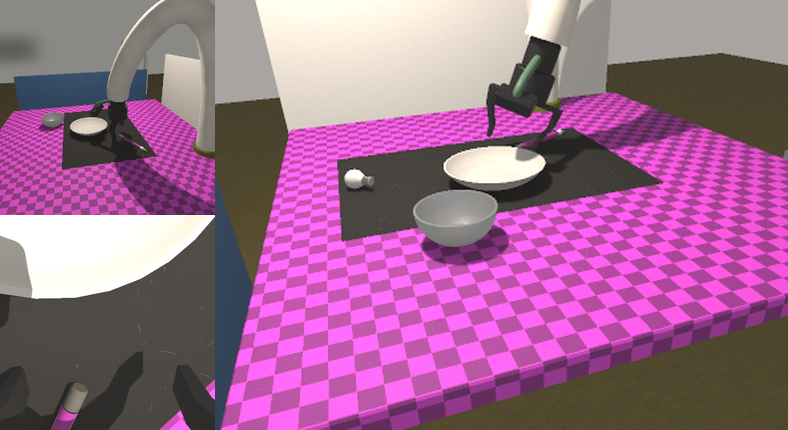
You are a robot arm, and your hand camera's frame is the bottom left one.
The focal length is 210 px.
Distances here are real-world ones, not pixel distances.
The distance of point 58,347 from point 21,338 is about 0.8 inches.
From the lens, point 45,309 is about 4.1 inches away.
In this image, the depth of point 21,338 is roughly 4.1 inches.
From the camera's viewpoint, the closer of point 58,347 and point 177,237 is point 177,237.
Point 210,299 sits 5.7 inches from the camera.
